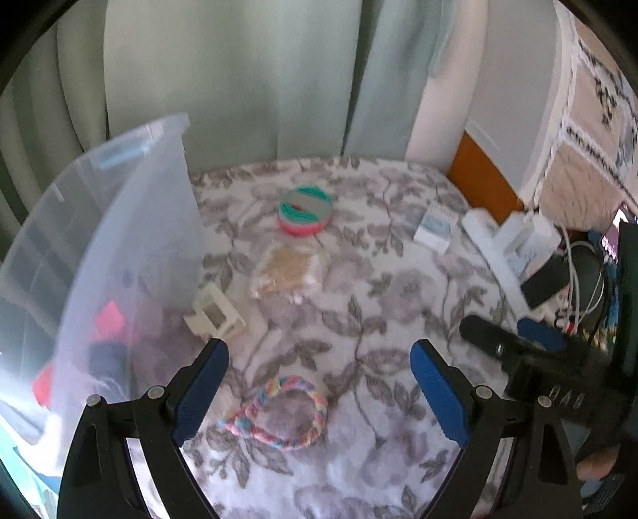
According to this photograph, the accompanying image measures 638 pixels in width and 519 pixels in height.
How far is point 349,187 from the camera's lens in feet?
1.16

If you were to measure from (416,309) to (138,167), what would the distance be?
275 mm

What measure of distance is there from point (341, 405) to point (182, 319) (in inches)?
6.58

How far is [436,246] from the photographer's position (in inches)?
11.06

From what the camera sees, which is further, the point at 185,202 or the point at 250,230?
the point at 250,230

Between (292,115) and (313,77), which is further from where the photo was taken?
(292,115)

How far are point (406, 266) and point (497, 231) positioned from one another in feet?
0.47

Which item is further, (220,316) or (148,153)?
(220,316)

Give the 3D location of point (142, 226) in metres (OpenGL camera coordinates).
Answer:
(-0.112, 0.030, -0.127)

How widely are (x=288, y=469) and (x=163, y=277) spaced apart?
18.9 cm

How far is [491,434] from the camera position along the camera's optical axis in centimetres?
4.6

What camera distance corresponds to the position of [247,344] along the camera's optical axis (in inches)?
8.62

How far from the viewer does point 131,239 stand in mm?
111

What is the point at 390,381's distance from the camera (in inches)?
7.90

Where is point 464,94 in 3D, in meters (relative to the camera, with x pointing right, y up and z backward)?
(0.254, 0.309, -0.281)

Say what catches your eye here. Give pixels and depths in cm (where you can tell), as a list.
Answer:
- clear plastic container [131,248]
- floral bed cover [359,304]: 24.6 cm
- cream hair clip [215,315]: 21.2 cm

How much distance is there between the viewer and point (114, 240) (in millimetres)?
88

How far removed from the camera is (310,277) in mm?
229
